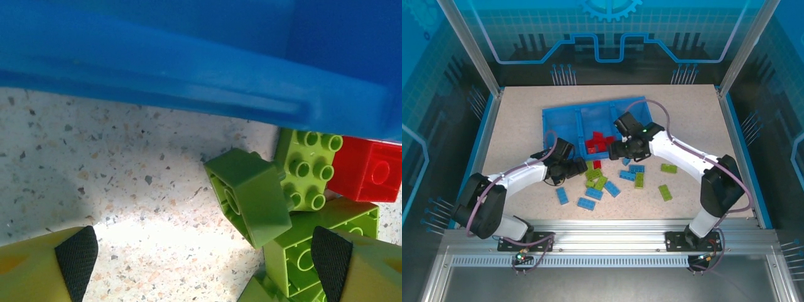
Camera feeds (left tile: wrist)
camera image wise should i go up or down to be aiming at the tilted green brick at (251,195)
Up
How far ahead along the tool axis is the tilted green brick at (251,195) from the TCP?
Approx. 0.3 inches
The tilted green brick at (251,195) sideways from the fingers: how far?
Right: 0.7 inches
